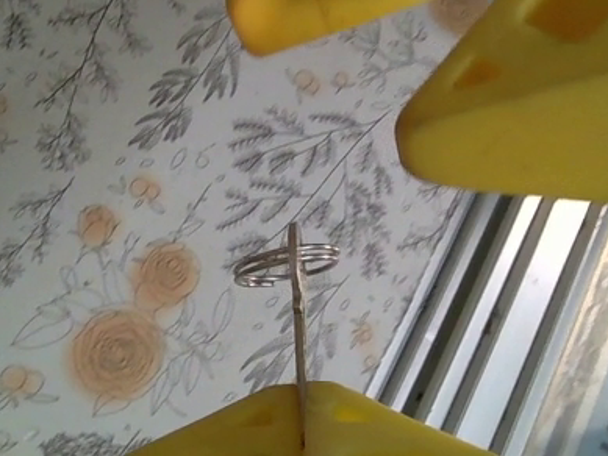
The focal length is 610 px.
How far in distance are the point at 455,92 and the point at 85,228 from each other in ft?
0.73

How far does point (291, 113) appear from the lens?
307 millimetres

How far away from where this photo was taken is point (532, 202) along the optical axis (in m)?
0.34

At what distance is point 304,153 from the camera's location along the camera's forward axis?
0.31 meters

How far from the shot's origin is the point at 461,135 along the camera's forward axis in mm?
86

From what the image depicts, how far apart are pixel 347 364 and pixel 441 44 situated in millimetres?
182

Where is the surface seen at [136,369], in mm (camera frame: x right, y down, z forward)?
(-74, 63, 272)

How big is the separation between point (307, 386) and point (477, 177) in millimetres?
40

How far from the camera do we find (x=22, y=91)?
270mm

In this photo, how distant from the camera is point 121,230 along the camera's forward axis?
0.907ft

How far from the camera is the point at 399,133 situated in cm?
8.9

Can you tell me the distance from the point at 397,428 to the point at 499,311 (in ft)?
0.89

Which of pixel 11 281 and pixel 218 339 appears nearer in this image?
pixel 11 281

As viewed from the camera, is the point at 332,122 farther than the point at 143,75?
Yes

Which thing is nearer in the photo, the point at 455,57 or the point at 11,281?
the point at 455,57

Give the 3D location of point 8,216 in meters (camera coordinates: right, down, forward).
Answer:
(-0.129, -0.005, 0.263)

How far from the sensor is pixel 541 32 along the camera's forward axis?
0.08m
